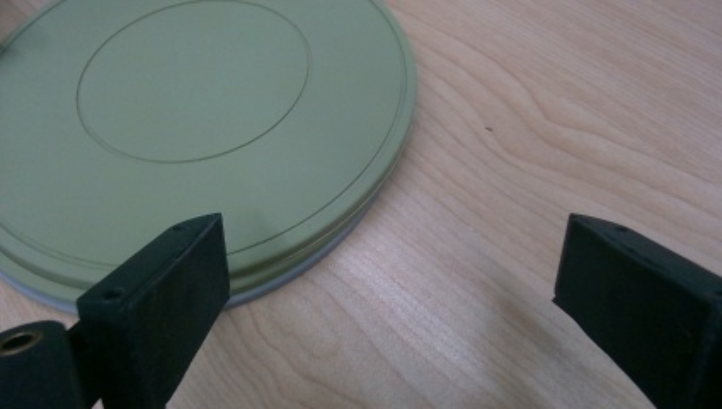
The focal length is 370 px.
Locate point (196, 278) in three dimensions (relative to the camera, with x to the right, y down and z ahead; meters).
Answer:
(-0.032, 0.015, 0.073)

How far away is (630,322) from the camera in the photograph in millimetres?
68

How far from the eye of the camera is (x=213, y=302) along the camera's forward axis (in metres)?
0.080

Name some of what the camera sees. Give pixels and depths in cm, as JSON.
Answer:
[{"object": "plate", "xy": [194, 128], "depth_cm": 12.7}]

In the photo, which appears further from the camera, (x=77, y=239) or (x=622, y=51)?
(x=622, y=51)

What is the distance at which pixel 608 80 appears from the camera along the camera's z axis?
156mm

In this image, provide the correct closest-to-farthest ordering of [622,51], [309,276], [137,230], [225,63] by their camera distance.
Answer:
[137,230] → [309,276] → [225,63] → [622,51]

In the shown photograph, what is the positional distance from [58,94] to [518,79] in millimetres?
170

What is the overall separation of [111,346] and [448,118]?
0.129m

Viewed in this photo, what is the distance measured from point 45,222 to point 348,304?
0.095 meters

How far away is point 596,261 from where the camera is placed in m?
0.075

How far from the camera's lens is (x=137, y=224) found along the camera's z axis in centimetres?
9.8

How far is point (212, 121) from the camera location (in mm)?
128

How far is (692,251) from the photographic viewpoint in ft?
0.398

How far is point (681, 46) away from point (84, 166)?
9.51 inches

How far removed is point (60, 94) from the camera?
0.119m

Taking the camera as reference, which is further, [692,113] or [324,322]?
[692,113]

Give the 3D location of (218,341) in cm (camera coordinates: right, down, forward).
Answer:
(-4.2, 4.1, 10.9)
